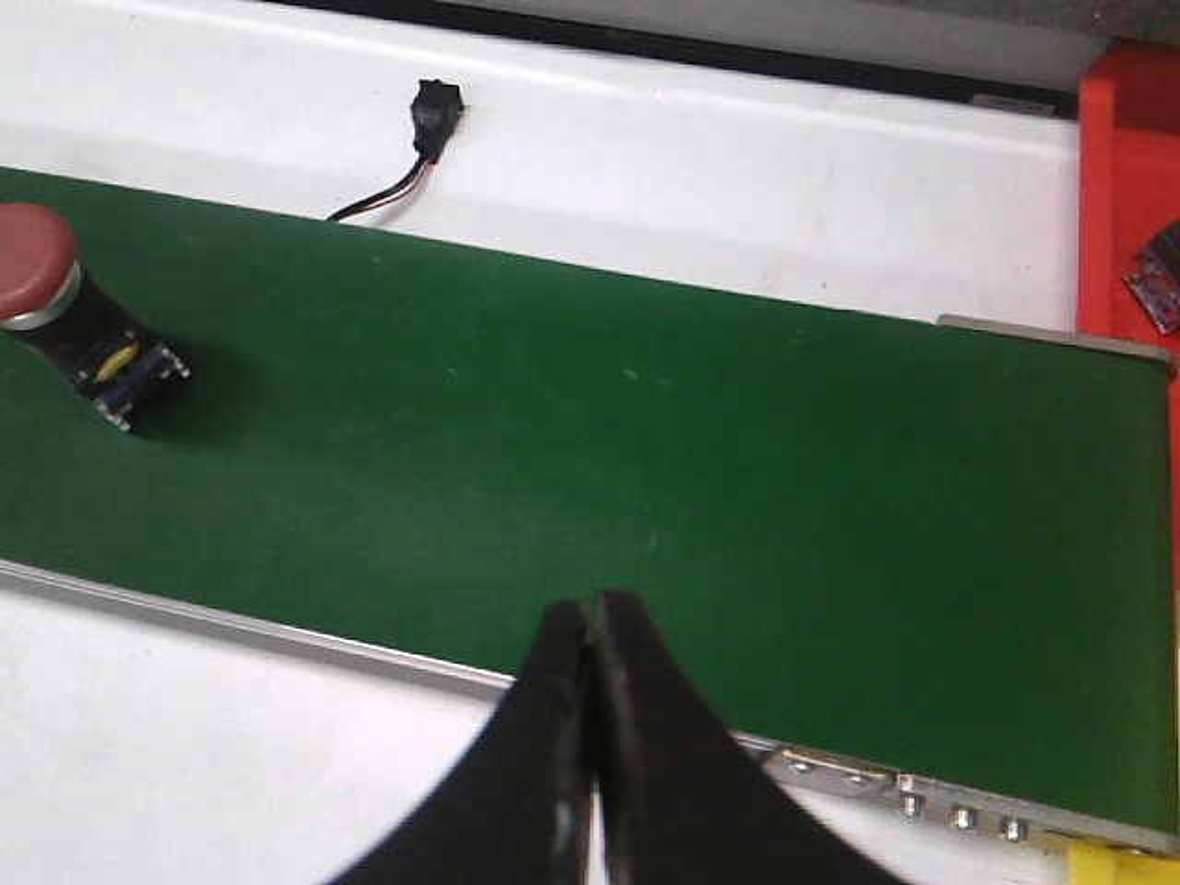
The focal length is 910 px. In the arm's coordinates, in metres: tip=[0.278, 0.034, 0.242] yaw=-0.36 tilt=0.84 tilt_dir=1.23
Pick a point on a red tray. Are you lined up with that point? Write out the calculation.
Red tray: pixel (1132, 83)
Going straight down, the gripper lands at: (624, 798)
Error right in the image ≈ 0.236 m
Error up in the image ≈ 0.293 m
Image right, in the arm's axes = (cos(yaw), sin(yaw)) = (cos(-0.36), sin(-0.36)) = (0.936, -0.352)
Image up, in the arm's axes = (-sin(yaw), cos(yaw)) = (0.352, 0.936)
Move = error right × image right + error up × image up = 0.236 × (0.936, -0.352) + 0.293 × (0.352, 0.936) = (0.324, 0.191) m
Target = tip + move = (0.278, 0.034) + (0.324, 0.191) = (0.602, 0.225) m
Length of the move = √(0.324² + 0.191²) = 0.376 m
Lined up (within 0.02 m)? 0.376 ≥ 0.02, so no
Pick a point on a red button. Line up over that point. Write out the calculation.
Red button: pixel (39, 247)
Going straight down, the gripper lands at: (624, 798)
Error right in the image ≈ -0.153 m
Error up in the image ≈ 0.135 m
Image right, in the arm's axes = (cos(yaw), sin(yaw)) = (cos(-0.36), sin(-0.36)) = (0.936, -0.352)
Image up, in the arm's axes = (-sin(yaw), cos(yaw)) = (0.352, 0.936)
Move = error right × image right + error up × image up = -0.153 × (0.936, -0.352) + 0.135 × (0.352, 0.936) = (-0.096, 0.180) m
Target = tip + move = (0.278, 0.034) + (-0.096, 0.180) = (0.182, 0.214) m
Length of the move = √((-0.096)² + 0.180²) = 0.204 m
Lined up to begin with (within 0.02 m)? 0.204 ≥ 0.02, so no
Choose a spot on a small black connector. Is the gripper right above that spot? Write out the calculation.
Small black connector: pixel (436, 109)
Going straight down, the gripper lands at: (624, 798)
Error right in the image ≈ -0.080 m
Error up in the image ≈ 0.312 m
Image right, in the arm's axes = (cos(yaw), sin(yaw)) = (cos(-0.36), sin(-0.36)) = (0.936, -0.352)
Image up, in the arm's axes = (-sin(yaw), cos(yaw)) = (0.352, 0.936)
Move = error right × image right + error up × image up = -0.080 × (0.936, -0.352) + 0.312 × (0.352, 0.936) = (0.035, 0.320) m
Target = tip + move = (0.278, 0.034) + (0.035, 0.320) = (0.313, 0.354) m
Length of the move = √(0.035² + 0.320²) = 0.322 m
Lined up (within 0.02 m)? 0.322 ≥ 0.02, so no
